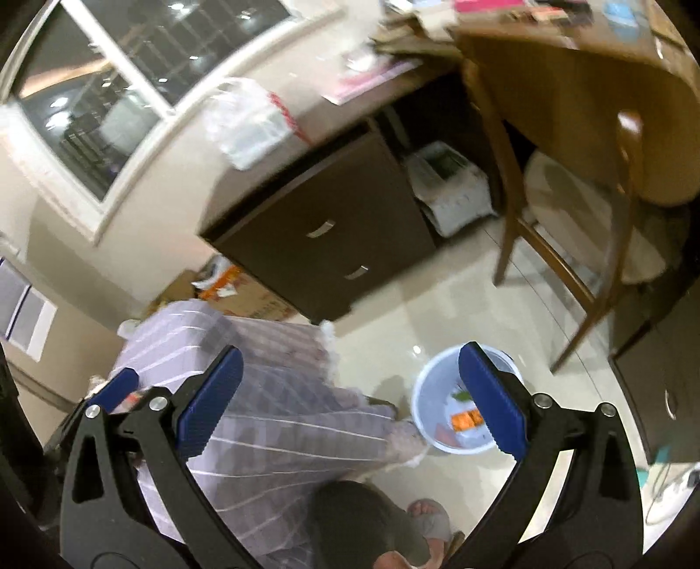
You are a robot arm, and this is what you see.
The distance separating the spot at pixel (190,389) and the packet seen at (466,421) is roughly 748 millimetres.
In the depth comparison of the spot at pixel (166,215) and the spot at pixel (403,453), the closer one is the spot at pixel (403,453).
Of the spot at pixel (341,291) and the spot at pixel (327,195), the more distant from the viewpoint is the spot at pixel (341,291).
